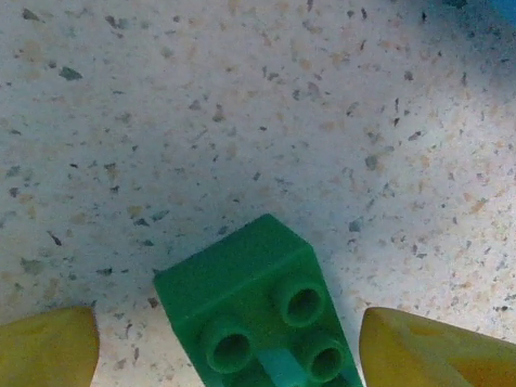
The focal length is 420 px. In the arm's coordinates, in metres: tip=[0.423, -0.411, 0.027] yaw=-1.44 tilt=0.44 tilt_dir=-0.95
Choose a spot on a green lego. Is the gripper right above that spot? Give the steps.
Green lego: pixel (259, 336)
Spot straight below the gripper: (224, 330)
Offset right in the image ≈ 0.004 m
Offset up in the image ≈ 0.005 m
Image right, in the arm's axes = (cos(yaw), sin(yaw)) = (cos(-1.44), sin(-1.44)) = (0.130, -0.991)
Image up, in the arm's axes = (-sin(yaw), cos(yaw)) = (0.991, 0.130)
Move = offset right × image right + offset up × image up = 0.004 × (0.130, -0.991) + 0.005 × (0.991, 0.130) = (0.005, -0.003) m
New position = tip + move = (0.423, -0.411) + (0.005, -0.003) = (0.428, -0.414) m
Distance to move = √(0.005² + (-0.003)²) = 0.006 m
Lined up (within 0.02 m)? 0.006 < 0.02, so yes
